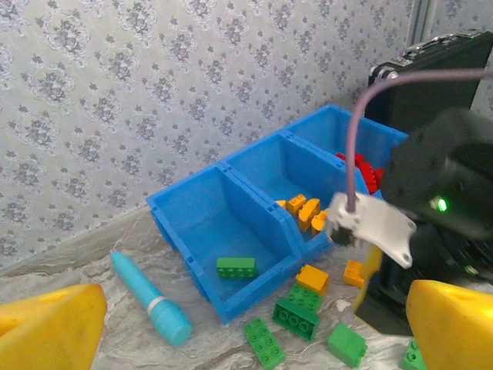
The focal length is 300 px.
Depth comparison of the orange lego located at <313, 279> and the blue tray located at <221, 212>: the farther is the blue tray.
The width of the orange lego located at <313, 279> is 0.05 m.
Relative to the camera, the black briefcase located at <406, 107> sits at a depth of 0.59 m.
